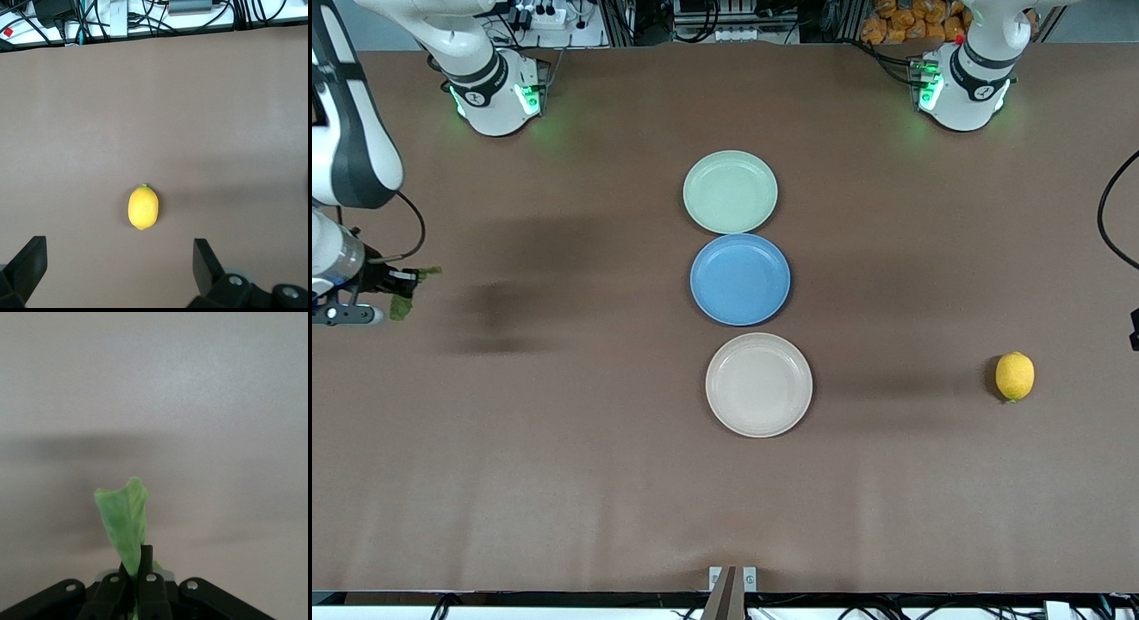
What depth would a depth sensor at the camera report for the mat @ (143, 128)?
551 millimeters
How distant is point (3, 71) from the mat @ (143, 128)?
347 millimeters
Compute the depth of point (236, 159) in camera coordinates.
557 millimeters
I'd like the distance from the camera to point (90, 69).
551 millimeters
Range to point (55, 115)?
545 millimeters
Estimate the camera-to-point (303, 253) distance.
556 millimeters
